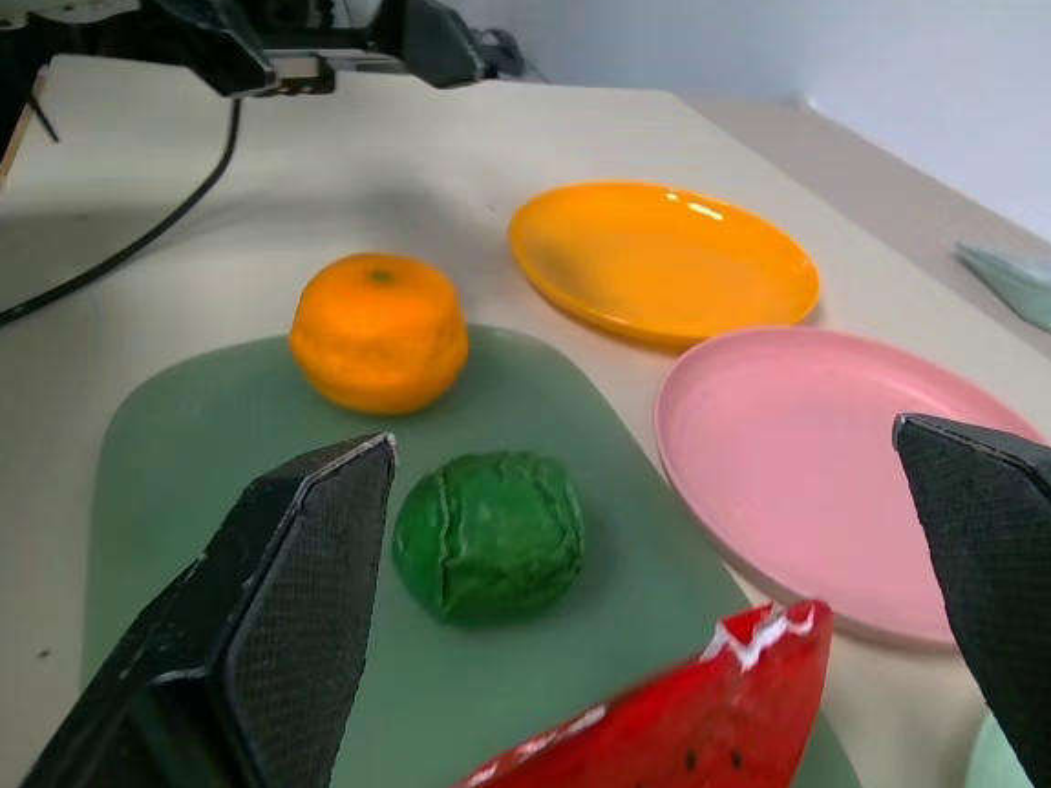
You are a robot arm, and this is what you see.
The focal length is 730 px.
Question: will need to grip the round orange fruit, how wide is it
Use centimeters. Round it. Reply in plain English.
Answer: Maybe 7 centimetres.

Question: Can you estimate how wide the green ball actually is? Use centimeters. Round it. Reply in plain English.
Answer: The green ball: about 6 centimetres.

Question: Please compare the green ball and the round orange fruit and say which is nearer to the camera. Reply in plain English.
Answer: The green ball is nearer the lens.

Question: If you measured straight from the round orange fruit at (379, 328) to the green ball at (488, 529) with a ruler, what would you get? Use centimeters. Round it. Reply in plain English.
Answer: ~11 centimetres

